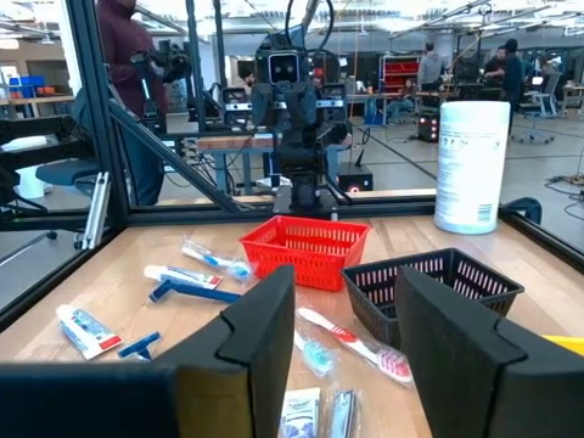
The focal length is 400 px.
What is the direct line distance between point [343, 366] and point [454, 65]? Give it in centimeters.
approx. 500.3 centimeters

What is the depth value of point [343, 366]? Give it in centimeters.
approx. 36.5 centimeters

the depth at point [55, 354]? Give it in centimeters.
approx. 40.6 centimeters

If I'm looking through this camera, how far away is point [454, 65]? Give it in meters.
approx. 4.561 meters

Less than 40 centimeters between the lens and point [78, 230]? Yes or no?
no

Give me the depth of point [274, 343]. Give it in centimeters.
approx. 7.7 centimeters

